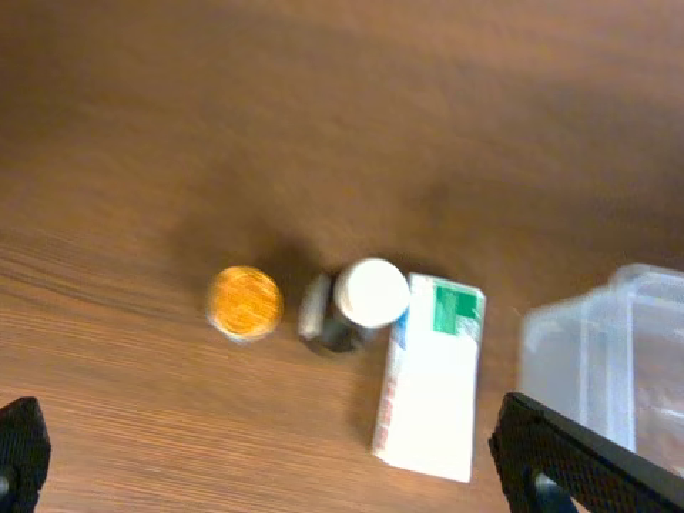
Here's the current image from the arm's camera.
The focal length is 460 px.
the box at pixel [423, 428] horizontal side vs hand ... right
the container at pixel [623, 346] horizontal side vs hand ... right
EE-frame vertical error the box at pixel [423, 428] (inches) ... down: 5.8
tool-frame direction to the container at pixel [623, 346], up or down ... down
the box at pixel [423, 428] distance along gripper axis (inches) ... 5.5
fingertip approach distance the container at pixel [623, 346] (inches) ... 4.8
